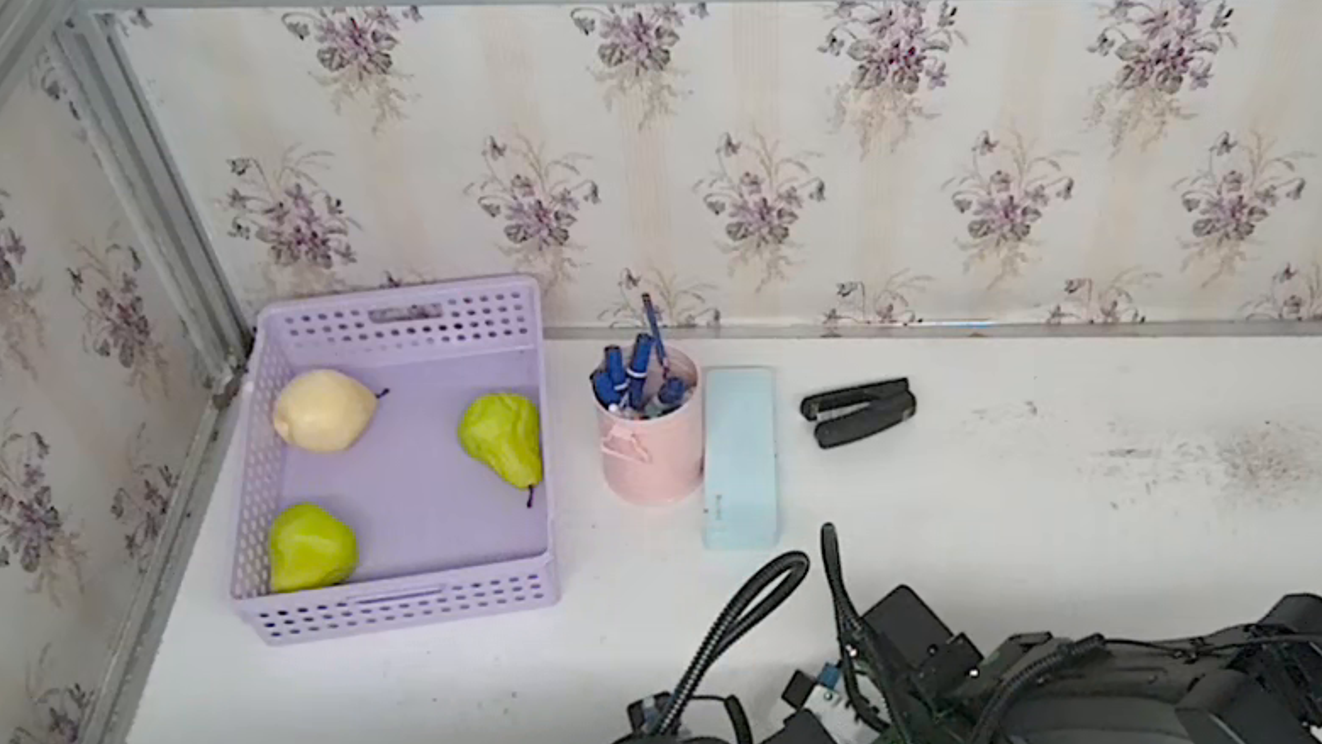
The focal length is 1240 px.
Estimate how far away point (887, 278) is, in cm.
123.2
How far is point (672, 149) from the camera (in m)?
1.117
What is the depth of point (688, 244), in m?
1.193
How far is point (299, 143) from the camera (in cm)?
110.2
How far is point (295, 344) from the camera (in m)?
1.159
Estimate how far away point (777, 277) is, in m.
1.227
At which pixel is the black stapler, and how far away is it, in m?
(860, 409), 1.134 m
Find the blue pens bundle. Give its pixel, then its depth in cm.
(643, 380), 107.5 cm
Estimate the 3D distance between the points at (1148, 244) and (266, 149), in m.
0.824
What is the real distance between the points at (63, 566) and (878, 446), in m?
0.688
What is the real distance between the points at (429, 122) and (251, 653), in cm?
47.6
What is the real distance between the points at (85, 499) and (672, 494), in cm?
48.6
